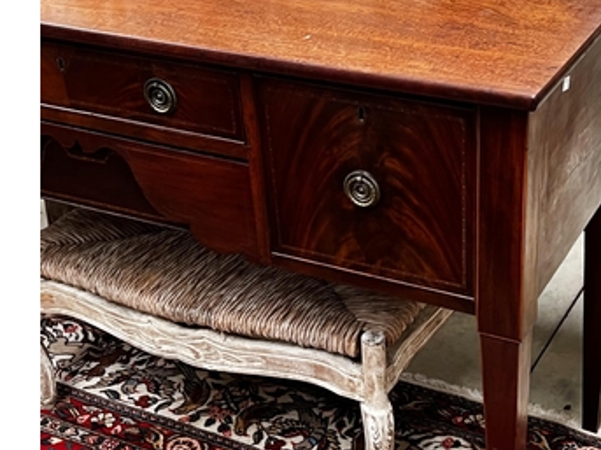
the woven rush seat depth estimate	2.79 metres
